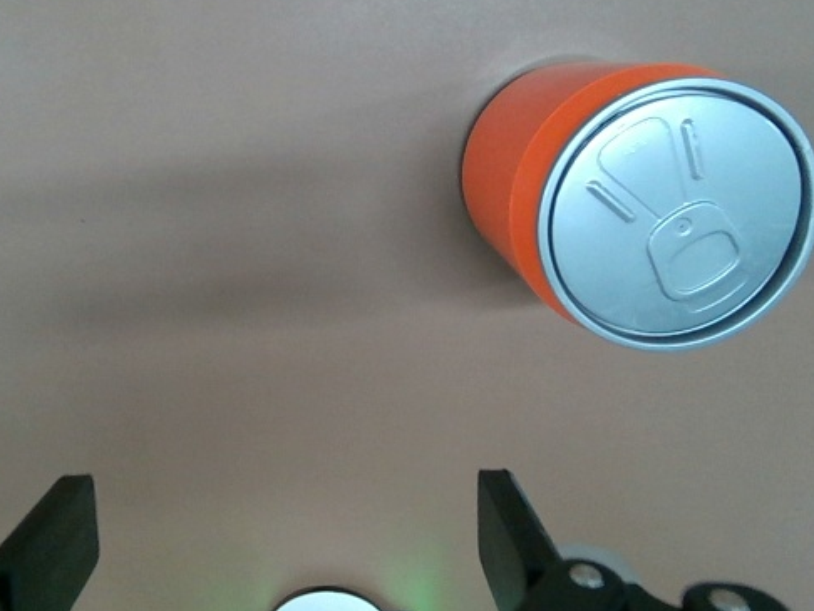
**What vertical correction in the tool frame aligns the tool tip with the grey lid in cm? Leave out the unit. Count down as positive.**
-5.6

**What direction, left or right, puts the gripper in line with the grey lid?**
right

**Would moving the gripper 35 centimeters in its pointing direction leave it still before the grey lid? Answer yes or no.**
No

